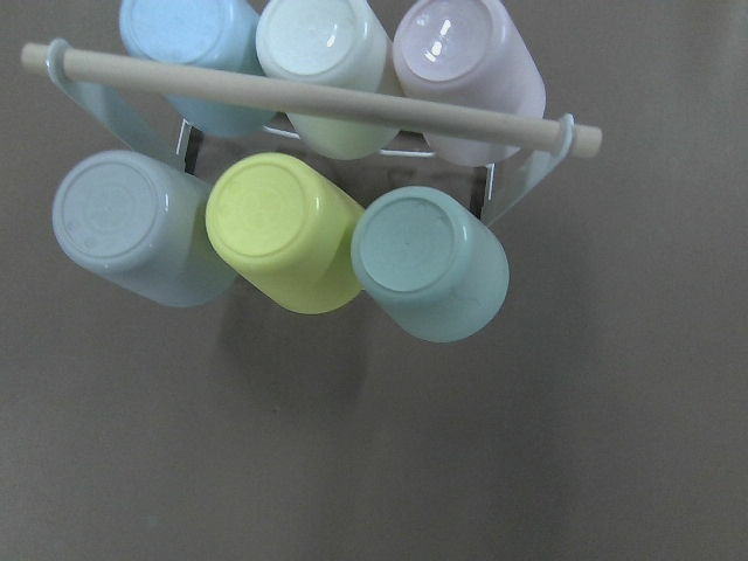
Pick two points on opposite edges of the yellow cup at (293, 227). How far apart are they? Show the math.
Physical span ≈ 5.8 cm
Edges: (252, 282), (329, 182)
Apparent span = sqrt((329 - 252)^2 + (282 - 182)^2) = 126 px
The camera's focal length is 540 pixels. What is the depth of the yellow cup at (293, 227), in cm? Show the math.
Depth = focal length * physical span / apparent span = 540 * 5.8 / 126 = 24.9 cm
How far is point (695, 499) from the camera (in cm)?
38.7
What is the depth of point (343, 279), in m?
0.280
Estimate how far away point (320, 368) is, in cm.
38.9
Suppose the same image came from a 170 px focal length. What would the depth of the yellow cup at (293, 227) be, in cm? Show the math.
Depth = focal length * physical span / apparent span = 170 * 5.8 / 126 = 7.8 cm
